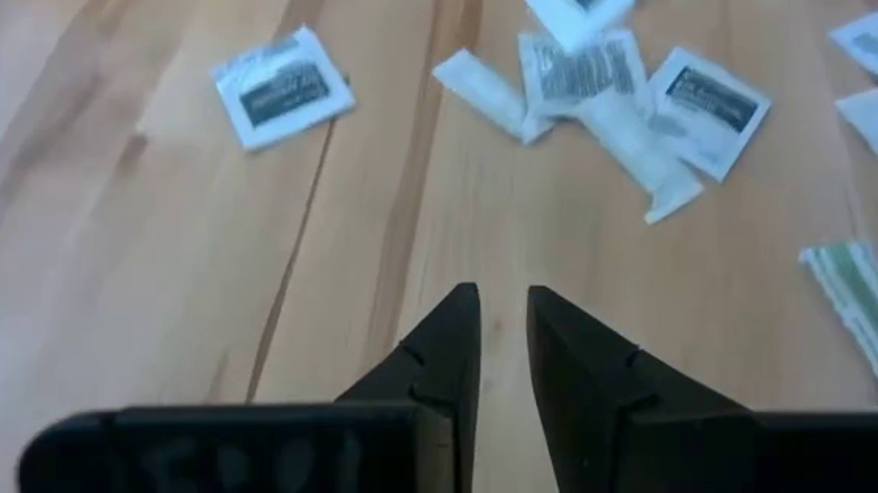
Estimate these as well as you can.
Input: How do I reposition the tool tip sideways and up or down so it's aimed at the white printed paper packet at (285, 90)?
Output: Left 3.5 in; up 1.2 in
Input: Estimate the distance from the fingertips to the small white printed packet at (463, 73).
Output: 5.9 in
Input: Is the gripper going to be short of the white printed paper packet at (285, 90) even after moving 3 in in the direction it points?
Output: Yes
